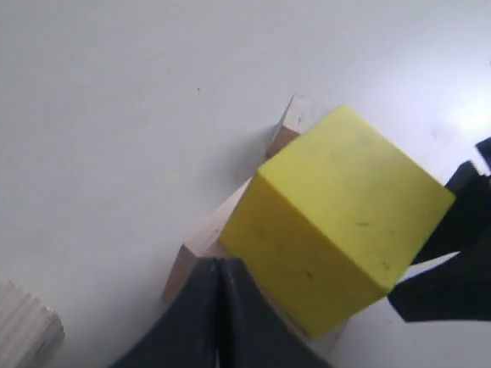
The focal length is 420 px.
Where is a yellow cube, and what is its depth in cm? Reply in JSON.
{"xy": [330, 222], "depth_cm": 14.5}
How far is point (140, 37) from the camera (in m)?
0.376
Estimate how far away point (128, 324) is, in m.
0.246
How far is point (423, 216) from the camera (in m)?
0.156
